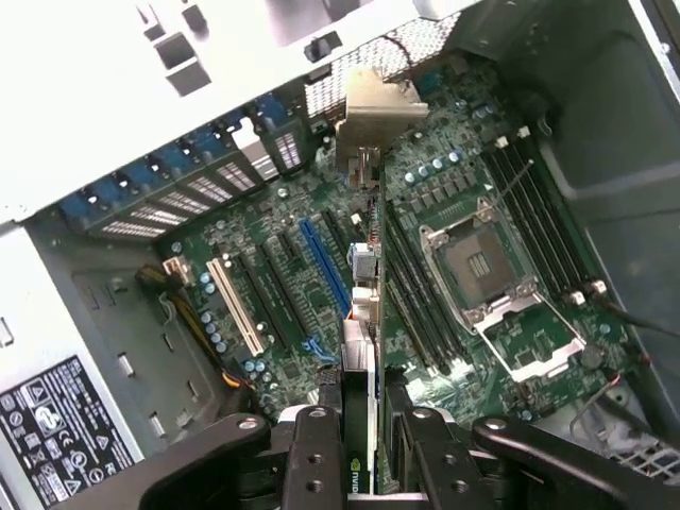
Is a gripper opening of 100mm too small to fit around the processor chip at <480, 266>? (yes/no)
No.
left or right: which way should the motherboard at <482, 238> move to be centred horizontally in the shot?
Left.
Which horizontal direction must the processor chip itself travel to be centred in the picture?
Left.
